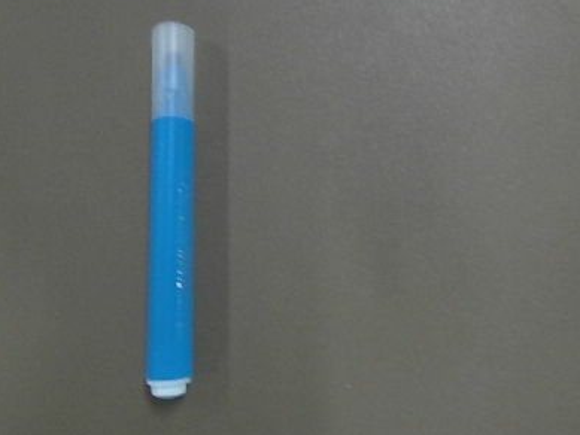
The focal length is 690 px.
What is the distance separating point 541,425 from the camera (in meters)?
0.237

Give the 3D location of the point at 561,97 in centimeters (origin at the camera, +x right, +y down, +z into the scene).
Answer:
(10.2, -4.5, 25.3)

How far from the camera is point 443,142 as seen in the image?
25.2cm

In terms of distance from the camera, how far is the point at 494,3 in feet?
0.850

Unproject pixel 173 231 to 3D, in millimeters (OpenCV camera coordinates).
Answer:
(-40, 5, 239)

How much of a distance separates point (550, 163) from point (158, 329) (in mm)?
152

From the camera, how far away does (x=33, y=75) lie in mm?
257

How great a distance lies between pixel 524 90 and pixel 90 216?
16.6cm

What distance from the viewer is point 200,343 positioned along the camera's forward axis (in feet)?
0.795

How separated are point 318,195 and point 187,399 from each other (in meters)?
0.084

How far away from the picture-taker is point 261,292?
9.64 inches

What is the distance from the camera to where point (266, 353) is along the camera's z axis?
0.242 metres

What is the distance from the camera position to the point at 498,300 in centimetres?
24.3

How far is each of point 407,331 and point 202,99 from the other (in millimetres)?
113

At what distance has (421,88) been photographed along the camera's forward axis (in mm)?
255

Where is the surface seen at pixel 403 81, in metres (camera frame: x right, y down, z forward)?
(0.043, -0.051, 0.255)

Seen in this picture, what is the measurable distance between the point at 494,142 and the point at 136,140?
13.2cm

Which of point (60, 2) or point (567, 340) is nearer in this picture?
point (567, 340)

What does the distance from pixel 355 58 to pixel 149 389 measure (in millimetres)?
140

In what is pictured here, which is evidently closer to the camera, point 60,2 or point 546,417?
point 546,417
